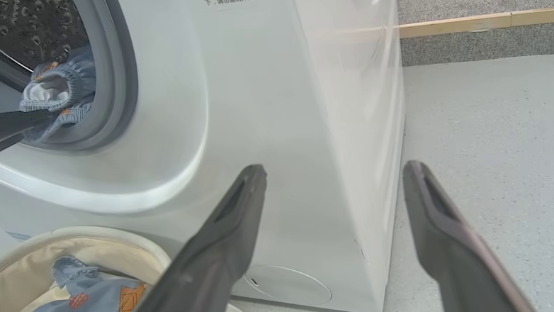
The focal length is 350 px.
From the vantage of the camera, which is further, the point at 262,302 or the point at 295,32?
the point at 262,302

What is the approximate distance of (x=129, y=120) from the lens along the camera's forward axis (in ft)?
1.108

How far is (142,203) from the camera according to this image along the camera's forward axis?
16.35 inches

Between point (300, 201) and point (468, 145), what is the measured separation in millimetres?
491

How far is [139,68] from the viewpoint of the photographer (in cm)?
28.2

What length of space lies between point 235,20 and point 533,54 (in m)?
0.894

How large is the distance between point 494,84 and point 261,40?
762mm

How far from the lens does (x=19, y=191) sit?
0.483 metres

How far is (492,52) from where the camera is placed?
0.799 m

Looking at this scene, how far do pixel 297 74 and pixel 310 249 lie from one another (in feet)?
0.698

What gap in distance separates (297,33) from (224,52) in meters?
0.051

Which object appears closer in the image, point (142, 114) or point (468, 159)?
point (142, 114)

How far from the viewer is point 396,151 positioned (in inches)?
22.29

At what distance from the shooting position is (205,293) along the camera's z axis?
0.240ft

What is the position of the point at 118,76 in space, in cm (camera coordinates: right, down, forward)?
(-12.4, -6.4, 29.0)

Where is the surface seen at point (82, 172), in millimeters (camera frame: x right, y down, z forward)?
(-223, 18, 441)

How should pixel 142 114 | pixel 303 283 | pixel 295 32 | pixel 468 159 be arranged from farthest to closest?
1. pixel 468 159
2. pixel 303 283
3. pixel 142 114
4. pixel 295 32

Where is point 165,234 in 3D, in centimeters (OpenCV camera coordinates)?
(-12.9, 9.0, 44.1)

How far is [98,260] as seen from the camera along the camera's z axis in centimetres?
49.5

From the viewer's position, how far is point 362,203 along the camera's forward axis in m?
0.324

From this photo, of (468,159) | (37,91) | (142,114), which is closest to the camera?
(142,114)

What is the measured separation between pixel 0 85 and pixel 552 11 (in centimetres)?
101.6

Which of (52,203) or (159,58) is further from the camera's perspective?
(52,203)
